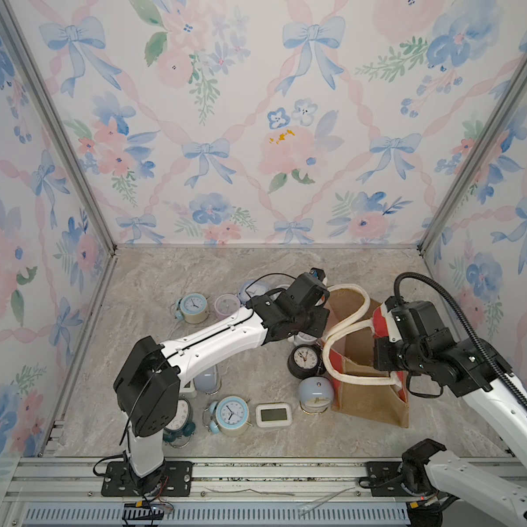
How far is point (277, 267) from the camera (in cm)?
117.6
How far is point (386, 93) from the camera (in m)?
0.86
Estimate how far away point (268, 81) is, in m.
0.85
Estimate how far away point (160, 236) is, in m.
1.24
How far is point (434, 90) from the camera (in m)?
0.85
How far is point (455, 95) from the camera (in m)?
0.86
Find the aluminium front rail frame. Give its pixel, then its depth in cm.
(227, 482), 76.4 cm
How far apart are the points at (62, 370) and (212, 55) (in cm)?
95.0
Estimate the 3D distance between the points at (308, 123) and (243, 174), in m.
0.25
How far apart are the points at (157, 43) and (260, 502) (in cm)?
108.7
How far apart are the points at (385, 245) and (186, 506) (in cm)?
106.8
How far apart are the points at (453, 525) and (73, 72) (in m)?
1.37
